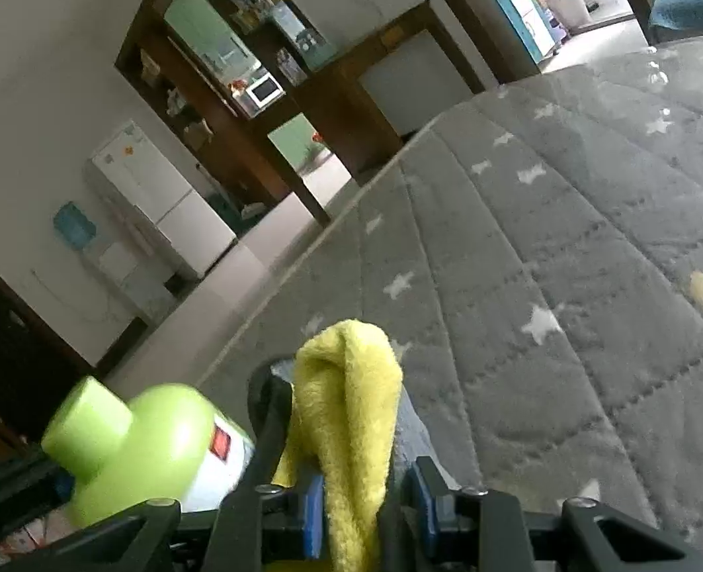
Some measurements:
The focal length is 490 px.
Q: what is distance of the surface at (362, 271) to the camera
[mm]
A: Approximately 359 mm.
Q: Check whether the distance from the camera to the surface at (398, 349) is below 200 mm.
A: Nope.
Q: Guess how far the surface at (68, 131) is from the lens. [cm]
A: Approximately 340.6 cm.
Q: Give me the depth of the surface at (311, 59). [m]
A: Approximately 2.359 m.
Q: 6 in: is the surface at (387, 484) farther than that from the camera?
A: Nope.
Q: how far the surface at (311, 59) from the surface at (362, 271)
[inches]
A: Approximately 91.6 in.
